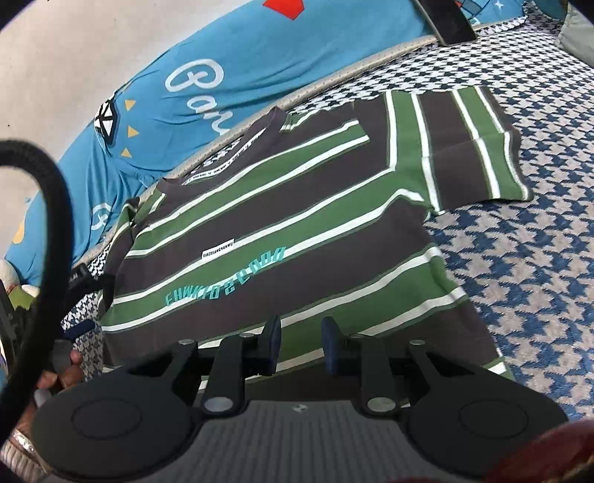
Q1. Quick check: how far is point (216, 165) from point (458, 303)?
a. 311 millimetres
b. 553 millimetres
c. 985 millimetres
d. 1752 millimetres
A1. a. 311 millimetres

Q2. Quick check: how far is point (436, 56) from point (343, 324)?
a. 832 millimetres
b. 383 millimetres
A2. b. 383 millimetres

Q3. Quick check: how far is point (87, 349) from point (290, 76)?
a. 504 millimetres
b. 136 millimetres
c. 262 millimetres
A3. a. 504 millimetres

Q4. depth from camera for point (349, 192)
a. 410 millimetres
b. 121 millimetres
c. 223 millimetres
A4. c. 223 millimetres

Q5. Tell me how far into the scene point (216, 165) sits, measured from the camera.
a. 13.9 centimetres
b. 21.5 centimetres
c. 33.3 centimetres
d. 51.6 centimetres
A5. c. 33.3 centimetres

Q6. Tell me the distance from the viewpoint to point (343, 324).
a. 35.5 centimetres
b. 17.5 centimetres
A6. b. 17.5 centimetres

